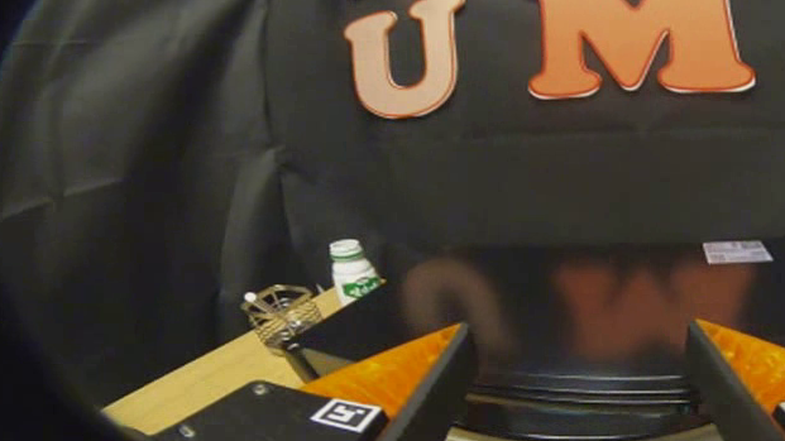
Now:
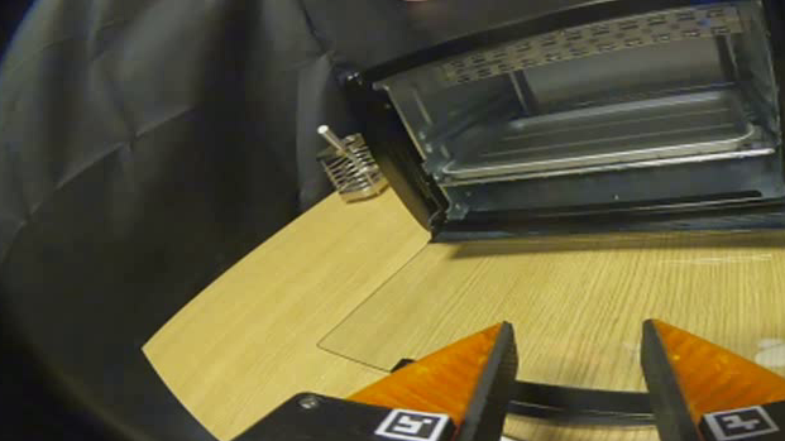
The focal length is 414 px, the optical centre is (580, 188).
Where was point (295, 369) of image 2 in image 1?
out of view
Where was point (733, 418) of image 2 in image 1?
on the gripper
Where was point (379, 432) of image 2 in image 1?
on the gripper
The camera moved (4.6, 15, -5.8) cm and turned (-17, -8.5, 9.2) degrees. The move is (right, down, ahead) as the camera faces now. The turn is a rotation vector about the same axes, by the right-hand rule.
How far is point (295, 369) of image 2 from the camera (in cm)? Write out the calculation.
Match in image 1: out of view, so can't triangulate
Depth by eye ≈ 23.9 cm
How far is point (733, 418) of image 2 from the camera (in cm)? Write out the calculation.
Match in image 1: it moves with the camera, so can't triangulate
Depth by eye ≈ 7.4 cm
